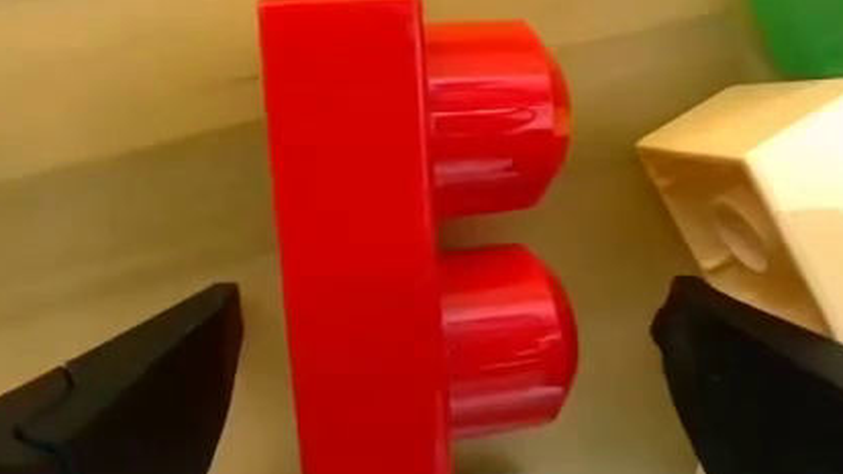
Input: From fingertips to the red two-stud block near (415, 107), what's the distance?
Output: Estimated at 45 millimeters.
